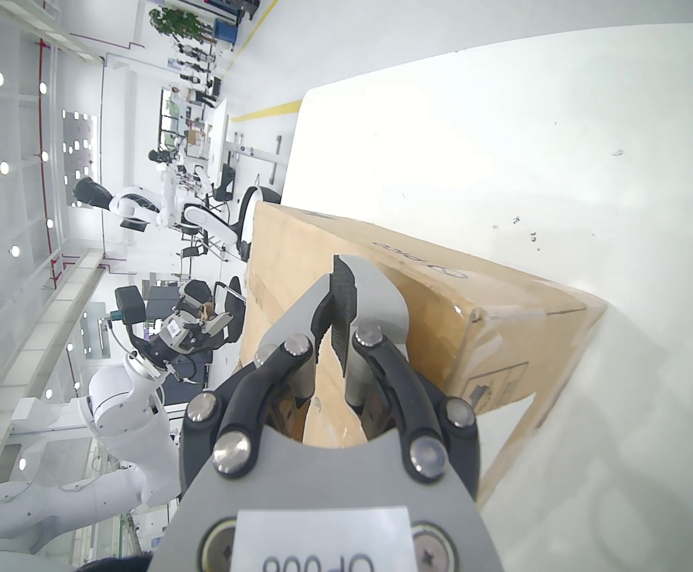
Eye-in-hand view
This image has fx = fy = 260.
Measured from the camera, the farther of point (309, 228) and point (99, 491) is point (99, 491).
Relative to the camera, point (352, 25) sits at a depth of 150.1 cm.
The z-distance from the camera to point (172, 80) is 527.4 cm.
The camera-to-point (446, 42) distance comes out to 94.5 cm.
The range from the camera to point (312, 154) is 55.0 cm.
